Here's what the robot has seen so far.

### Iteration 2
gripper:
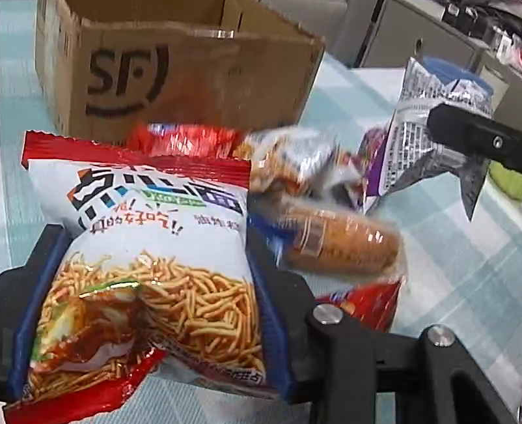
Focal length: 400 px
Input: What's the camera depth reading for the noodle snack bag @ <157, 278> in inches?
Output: approximately 3.6 in
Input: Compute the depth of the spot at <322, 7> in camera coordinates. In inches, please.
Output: approximately 77.9 in

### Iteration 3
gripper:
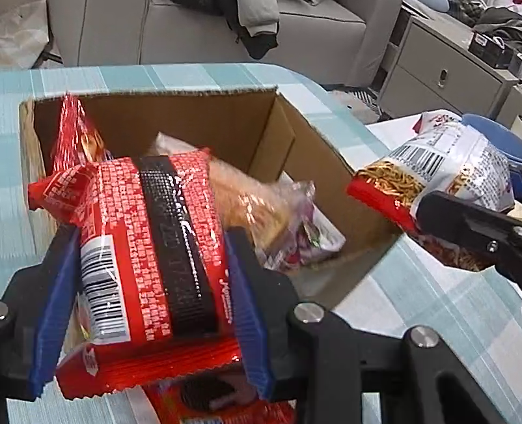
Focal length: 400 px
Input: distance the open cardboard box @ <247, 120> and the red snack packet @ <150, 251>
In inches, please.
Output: approximately 11.6 in
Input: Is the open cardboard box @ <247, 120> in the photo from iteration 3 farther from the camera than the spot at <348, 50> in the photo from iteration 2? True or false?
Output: false
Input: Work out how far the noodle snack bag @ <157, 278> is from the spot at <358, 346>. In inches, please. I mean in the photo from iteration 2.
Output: approximately 1.9 in
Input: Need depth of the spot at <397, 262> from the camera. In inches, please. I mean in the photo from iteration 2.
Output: approximately 14.1 in
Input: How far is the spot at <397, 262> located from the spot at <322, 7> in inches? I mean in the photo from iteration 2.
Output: approximately 78.3 in
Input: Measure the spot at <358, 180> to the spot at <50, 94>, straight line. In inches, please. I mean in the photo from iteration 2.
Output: approximately 12.2 in
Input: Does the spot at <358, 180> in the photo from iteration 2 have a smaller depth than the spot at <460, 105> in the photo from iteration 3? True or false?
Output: true
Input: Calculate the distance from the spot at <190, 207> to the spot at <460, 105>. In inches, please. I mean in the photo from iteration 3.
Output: approximately 69.6 in
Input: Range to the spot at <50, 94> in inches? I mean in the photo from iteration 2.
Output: approximately 12.7 in
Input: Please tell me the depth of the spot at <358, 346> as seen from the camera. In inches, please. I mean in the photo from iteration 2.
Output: approximately 3.0 in
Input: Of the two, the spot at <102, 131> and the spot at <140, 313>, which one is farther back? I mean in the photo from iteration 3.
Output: the spot at <102, 131>
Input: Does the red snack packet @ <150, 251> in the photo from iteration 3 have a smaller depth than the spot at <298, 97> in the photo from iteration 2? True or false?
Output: true
